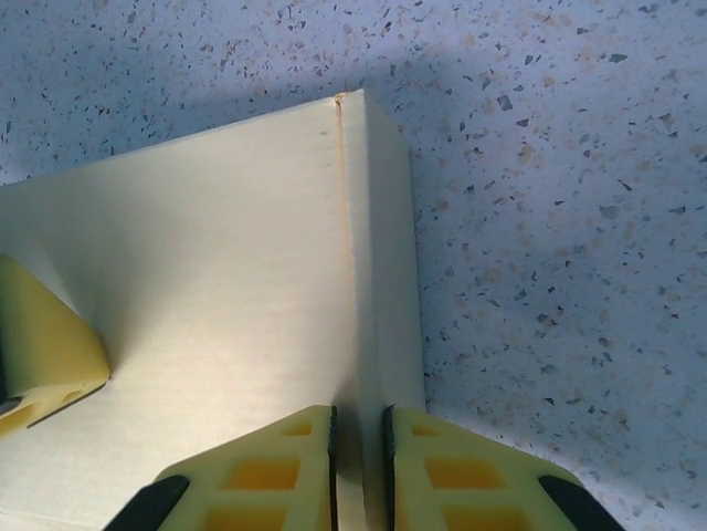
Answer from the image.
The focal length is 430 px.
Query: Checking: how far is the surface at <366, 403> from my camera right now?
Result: About 9.1 cm.
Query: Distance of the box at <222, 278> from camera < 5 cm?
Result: Nope.
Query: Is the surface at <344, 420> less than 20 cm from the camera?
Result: Yep.
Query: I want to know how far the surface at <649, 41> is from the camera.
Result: About 10.7 cm.
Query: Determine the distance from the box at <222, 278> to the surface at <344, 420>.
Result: About 4.4 cm.
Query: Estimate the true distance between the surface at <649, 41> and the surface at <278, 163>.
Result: About 9.7 cm.
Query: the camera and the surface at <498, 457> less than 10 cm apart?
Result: Yep.
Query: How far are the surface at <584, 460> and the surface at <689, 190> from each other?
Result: About 7.1 cm.
